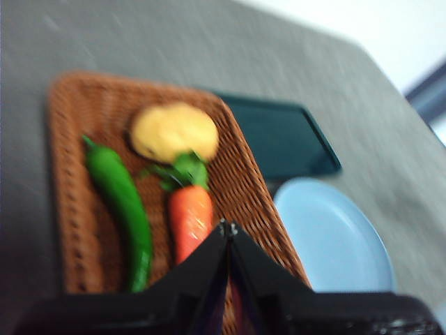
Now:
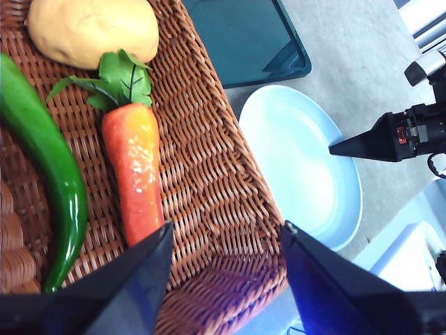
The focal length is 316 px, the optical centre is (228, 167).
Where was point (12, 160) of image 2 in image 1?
[105, 223]
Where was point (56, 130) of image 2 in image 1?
[140, 202]
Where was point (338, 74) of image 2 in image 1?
[369, 177]
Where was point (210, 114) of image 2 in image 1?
[251, 198]
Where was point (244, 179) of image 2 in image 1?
[279, 254]
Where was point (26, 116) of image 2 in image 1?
[123, 190]
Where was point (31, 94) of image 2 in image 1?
[127, 177]
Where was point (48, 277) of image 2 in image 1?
hidden
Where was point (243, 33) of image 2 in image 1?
[282, 142]
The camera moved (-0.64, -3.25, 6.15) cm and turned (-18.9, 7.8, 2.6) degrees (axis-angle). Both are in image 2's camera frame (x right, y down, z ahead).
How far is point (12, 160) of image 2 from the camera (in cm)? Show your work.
Match in image 1: (105, 223)
Lens distortion: small
Corrected for the turn = (105, 223) rotated by (18.9, -7.8, -2.6) degrees = (54, 125)
Parallax in x = 54 - 12 = 42 px
Pixels from centre = 54 - 228 = -174 px
Depth = (focal length * move right - pixels from centre * move ahead) / parallax = (316 * (-0.64) - (-174) * 6.15) / 42 = (-202.24 - (-1070.1)) / 42 = 867.86 / 42 = 20.7 cm
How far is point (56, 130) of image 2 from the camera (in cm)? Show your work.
Match in image 1: (140, 202)
Lens distortion: small
Corrected for the turn = (140, 202) rotated by (18.9, -7.8, -2.6) degrees = (89, 101)
Parallax in x = 89 - 56 = 33 px
Pixels from centre = 89 - 228 = -139 px
Depth = (focal length * move right - pixels from centre * move ahead) / parallax = (316 * (-0.64) - (-139) * 6.15) / 33 = (-202.24 - (-854.85)) / 33 = 652.61 / 33 = 19.8 cm
